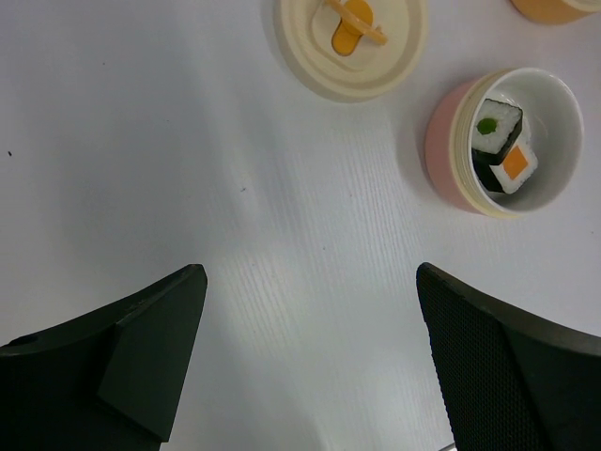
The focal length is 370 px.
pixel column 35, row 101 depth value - 234 millimeters
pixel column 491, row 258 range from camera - 345 millimeters
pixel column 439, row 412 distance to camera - 352 millimeters
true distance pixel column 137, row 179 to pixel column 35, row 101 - 78 millimeters
